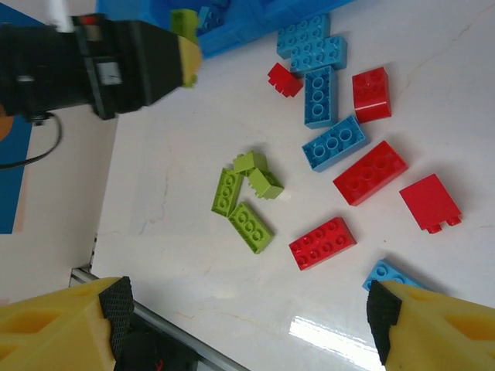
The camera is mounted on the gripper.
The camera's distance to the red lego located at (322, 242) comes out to 317 mm.
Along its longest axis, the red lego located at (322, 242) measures 66 mm.
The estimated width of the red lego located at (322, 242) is 32 mm.
